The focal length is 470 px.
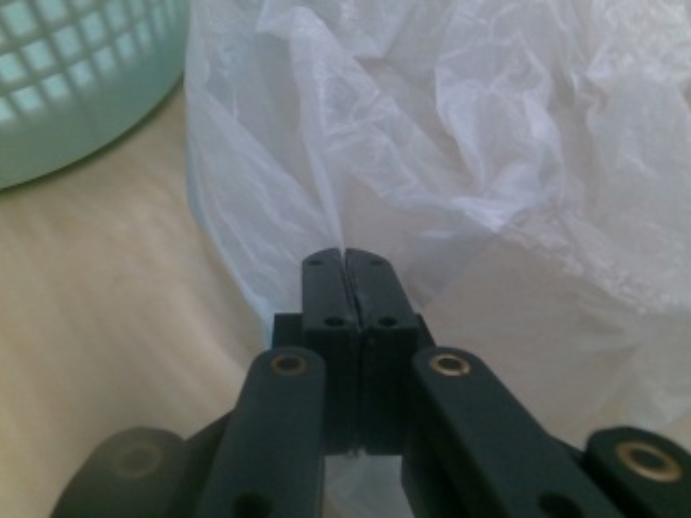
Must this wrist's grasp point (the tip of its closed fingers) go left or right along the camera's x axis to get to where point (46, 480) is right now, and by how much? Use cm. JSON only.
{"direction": "left", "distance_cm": 8.6}

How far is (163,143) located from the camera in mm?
200

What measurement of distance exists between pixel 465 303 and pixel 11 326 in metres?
0.155

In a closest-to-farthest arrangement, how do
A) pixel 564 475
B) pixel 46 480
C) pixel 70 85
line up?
1. pixel 564 475
2. pixel 46 480
3. pixel 70 85

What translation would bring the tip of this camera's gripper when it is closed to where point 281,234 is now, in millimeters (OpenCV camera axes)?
(-19, -14, 36)

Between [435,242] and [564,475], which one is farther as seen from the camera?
[435,242]

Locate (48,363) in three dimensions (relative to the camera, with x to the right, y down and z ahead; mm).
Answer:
(-99, 35, 147)

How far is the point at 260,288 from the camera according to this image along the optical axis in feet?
0.467

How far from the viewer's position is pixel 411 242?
0.155 metres

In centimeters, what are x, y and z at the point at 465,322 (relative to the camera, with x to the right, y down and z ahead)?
(3.8, 2.0, 15.5)

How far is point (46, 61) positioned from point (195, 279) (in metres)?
0.092

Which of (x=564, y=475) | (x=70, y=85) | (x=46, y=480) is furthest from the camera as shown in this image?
(x=70, y=85)

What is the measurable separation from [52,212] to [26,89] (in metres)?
0.048

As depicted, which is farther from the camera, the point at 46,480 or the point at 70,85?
the point at 70,85

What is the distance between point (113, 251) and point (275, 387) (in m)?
0.133

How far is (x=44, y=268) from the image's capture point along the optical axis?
0.165m

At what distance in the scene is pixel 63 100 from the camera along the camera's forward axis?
167mm

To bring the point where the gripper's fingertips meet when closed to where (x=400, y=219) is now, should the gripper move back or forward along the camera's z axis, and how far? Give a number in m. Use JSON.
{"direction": "forward", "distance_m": 0.045}

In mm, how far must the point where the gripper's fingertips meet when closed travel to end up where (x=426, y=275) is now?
51

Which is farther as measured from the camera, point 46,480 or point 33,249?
point 33,249

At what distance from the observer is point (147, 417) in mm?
139

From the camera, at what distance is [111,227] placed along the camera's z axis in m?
0.176

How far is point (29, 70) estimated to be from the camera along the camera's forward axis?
0.496ft

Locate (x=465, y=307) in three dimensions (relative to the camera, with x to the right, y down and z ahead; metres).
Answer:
(0.038, 0.016, 0.156)

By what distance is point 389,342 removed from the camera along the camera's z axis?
0.264ft

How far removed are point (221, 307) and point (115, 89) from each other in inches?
3.96

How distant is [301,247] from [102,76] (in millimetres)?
108
